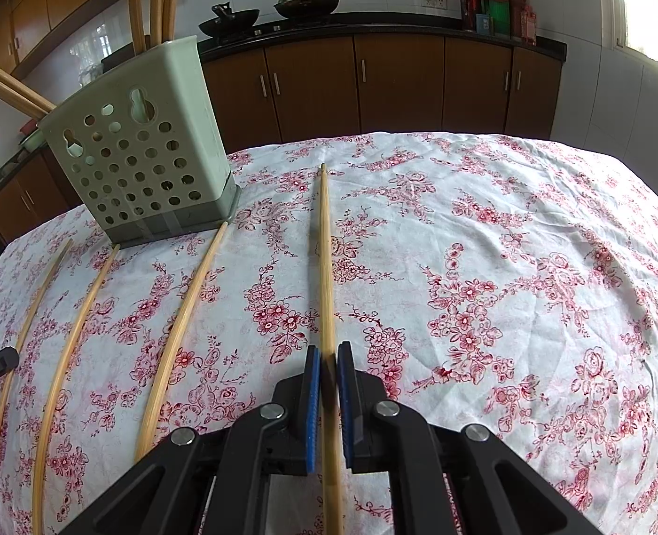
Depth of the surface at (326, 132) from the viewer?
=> 124.8 centimetres
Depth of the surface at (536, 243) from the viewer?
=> 16.4 centimetres
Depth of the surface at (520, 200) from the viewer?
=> 20.0 centimetres
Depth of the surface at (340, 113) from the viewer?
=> 118.0 centimetres
